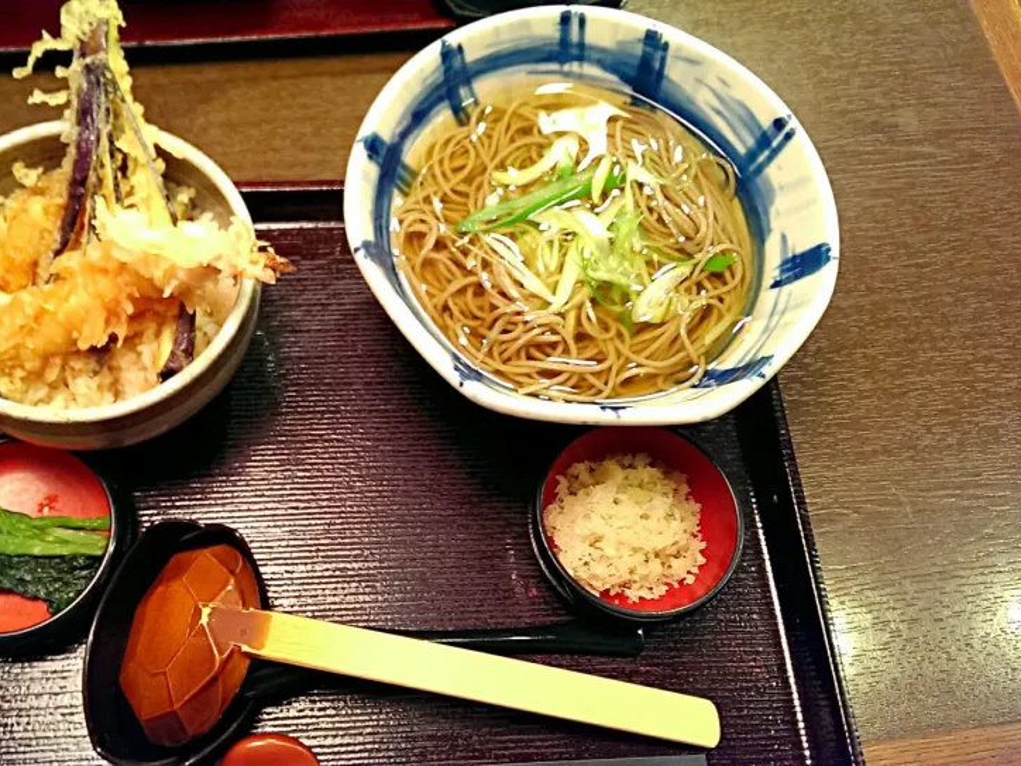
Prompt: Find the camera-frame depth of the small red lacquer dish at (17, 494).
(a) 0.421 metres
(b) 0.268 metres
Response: (a)

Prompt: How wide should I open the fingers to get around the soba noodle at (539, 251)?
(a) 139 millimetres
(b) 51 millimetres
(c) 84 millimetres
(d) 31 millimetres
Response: (a)

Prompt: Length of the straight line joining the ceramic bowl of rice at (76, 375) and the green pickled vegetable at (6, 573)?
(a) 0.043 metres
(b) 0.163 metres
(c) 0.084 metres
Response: (c)

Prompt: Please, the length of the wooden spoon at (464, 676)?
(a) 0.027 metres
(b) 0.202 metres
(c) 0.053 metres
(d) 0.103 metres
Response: (b)

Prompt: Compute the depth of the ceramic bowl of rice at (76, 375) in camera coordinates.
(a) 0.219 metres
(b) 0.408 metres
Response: (b)

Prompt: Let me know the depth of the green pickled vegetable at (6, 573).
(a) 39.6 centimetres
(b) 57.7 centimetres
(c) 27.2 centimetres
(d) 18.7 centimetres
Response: (a)

